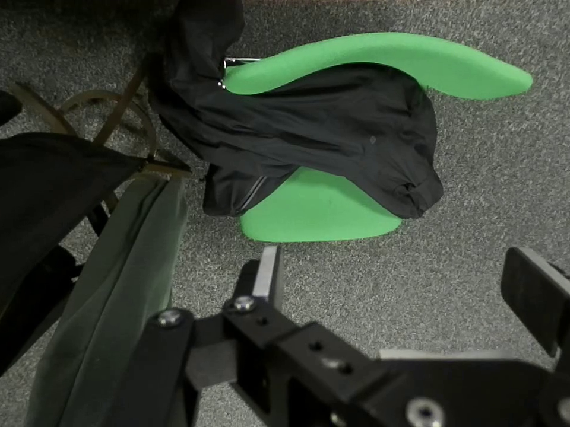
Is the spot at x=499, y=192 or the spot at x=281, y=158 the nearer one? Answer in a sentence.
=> The spot at x=281, y=158 sits closer.
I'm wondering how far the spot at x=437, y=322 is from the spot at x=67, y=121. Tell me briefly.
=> Around 1734mm.
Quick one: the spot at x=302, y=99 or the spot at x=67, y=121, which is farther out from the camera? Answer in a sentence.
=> The spot at x=67, y=121 is deeper.
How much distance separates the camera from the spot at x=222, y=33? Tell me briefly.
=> About 821mm from the camera.
